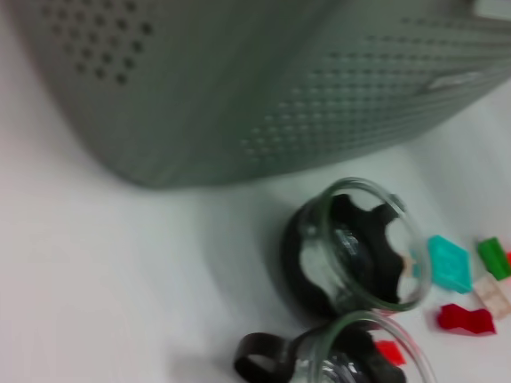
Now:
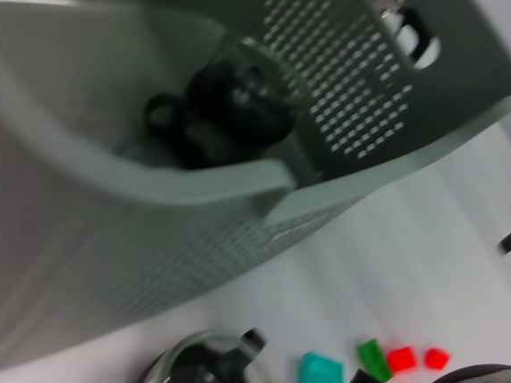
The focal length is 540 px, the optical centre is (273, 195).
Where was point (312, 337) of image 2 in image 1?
[435, 225]
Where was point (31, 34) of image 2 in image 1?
out of view
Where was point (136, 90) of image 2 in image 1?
out of view
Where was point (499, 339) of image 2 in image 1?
out of view
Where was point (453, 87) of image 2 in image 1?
out of view
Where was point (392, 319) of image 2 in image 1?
[509, 225]
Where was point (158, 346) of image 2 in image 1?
[299, 202]
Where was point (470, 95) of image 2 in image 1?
out of view
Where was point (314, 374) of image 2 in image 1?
[440, 256]
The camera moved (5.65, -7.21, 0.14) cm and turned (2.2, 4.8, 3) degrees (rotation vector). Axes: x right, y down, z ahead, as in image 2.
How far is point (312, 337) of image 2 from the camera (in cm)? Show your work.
In image 1: (435, 225)
Lens distortion: small
Without the rotation = (435, 225) rotated by (-2.2, -4.8, -3) degrees = (389, 238)
Shift in y = 238 − 337 = -99 px
Pixels from centre = 238 − 195 = 43 px
Depth = (focal length × move down − pixels from centre × move ahead) ÷ shift = (540 × (-7.21) − 43 × 0.14) ÷ (-99) = (-3893.4 − 6.02) ÷ (-99) = -3899.42 ÷ (-99) = 39.4 cm
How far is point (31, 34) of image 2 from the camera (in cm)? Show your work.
In image 1: out of view, so can't triangulate
Depth ≈ 37.8 cm
